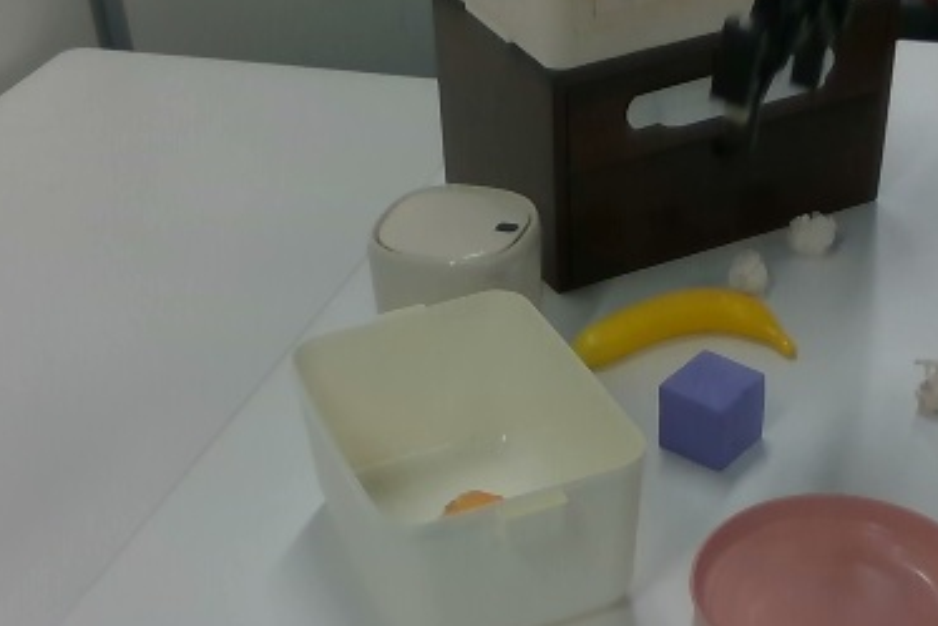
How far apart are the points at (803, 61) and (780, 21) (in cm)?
10.8
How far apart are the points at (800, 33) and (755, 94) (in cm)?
4.9
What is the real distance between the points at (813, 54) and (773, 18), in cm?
10.7
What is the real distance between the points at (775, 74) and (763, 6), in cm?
4.7
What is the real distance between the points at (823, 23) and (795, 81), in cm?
7.5
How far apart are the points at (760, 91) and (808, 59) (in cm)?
9.6
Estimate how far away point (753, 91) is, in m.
1.041
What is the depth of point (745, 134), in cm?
107.0
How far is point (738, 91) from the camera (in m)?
1.023
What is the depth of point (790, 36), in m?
1.030
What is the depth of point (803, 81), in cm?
112.9
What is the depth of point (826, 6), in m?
1.044
